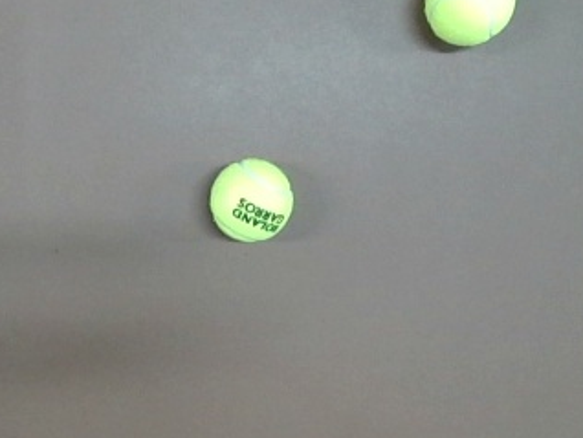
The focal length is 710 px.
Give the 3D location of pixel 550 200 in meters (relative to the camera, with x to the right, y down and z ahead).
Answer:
(0.227, -0.015, 0.665)

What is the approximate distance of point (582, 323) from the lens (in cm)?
68.3

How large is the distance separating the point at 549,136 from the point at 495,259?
0.116m

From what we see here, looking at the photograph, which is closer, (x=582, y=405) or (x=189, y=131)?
(x=189, y=131)

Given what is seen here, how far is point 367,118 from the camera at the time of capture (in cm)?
63.3

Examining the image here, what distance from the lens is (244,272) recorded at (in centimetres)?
63.4

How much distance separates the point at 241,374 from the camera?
64.5 cm

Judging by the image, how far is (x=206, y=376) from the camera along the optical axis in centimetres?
64.0

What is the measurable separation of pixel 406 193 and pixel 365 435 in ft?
0.747

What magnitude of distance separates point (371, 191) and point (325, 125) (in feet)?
0.233

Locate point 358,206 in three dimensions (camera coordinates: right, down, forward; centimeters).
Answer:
(5.7, -1.1, 64.1)

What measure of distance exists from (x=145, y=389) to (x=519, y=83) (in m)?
0.427

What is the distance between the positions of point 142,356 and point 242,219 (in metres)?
0.169

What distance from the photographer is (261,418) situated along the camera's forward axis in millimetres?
653

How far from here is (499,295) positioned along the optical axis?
66.9cm

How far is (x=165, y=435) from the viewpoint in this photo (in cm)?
64.2

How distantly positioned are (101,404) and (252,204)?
24.0cm

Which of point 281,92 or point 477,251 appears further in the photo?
point 477,251

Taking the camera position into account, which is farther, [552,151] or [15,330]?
[552,151]

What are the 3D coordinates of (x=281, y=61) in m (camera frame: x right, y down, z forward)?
(-0.010, -0.134, 0.616)

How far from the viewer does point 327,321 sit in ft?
2.131
